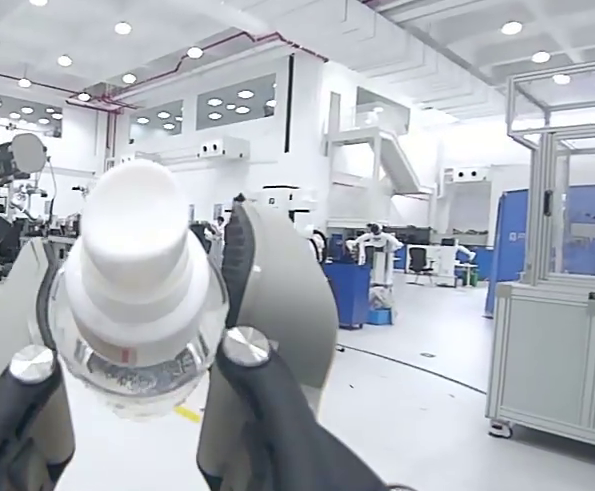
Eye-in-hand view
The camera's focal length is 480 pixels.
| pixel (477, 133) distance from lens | 6.04 m |
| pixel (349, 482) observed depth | 0.08 m |
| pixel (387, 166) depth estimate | 4.81 m |
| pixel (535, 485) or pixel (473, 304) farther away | pixel (473, 304) |
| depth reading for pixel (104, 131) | 5.95 m |
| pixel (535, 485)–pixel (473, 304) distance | 3.87 m |
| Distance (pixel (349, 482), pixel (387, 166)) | 4.86 m |
